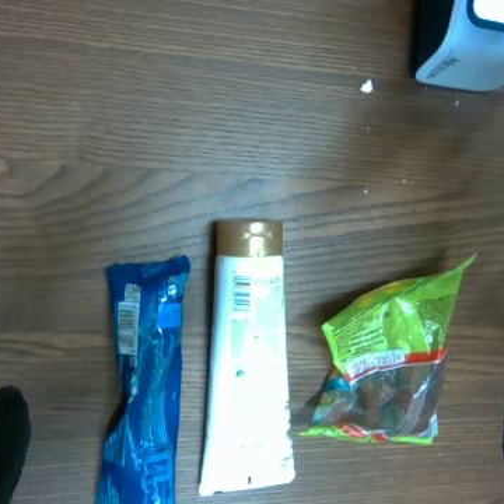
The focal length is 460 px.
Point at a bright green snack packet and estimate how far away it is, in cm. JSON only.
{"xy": [385, 335], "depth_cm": 35.6}
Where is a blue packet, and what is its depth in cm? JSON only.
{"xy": [149, 284], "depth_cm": 32.1}
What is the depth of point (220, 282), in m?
0.33
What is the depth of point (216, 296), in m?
0.33
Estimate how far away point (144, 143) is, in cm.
34.7
